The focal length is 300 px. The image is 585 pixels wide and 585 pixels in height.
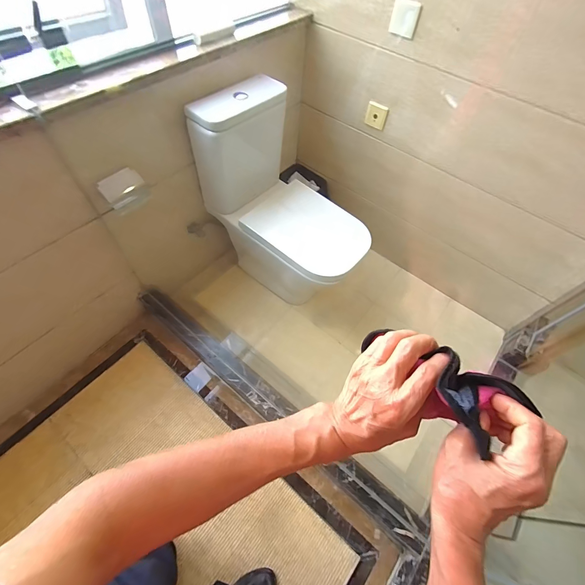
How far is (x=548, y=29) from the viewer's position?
78.0cm

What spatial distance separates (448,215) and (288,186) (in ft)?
2.409

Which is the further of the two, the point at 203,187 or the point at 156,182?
the point at 203,187

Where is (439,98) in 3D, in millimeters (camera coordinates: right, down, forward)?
(491, -647, 1018)

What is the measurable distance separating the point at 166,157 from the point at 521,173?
1225 millimetres

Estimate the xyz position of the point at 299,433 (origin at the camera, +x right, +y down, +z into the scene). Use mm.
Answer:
(7, 136, 292)

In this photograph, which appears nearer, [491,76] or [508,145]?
[491,76]

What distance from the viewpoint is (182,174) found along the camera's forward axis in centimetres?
113.2

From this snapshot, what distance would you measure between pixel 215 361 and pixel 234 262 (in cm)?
55.9

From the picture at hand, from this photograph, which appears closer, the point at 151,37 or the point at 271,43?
the point at 151,37

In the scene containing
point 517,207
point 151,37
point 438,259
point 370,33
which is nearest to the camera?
point 151,37

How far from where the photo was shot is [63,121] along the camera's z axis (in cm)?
72.2

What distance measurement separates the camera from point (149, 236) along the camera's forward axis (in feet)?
3.884

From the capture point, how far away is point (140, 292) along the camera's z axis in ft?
4.249

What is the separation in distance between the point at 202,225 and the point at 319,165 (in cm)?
64.9

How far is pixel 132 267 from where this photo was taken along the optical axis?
120.0cm

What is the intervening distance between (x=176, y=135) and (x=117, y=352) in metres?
0.915

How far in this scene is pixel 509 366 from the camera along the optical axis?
4.428 ft

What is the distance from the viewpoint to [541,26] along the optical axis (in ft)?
2.567

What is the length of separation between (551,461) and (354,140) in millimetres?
1364

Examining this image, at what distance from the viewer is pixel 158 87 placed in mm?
856

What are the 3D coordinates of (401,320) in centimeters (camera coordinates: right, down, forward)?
(56.3, 14.4, 157.1)

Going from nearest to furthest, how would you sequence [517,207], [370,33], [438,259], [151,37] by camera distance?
[151,37] < [370,33] < [517,207] < [438,259]
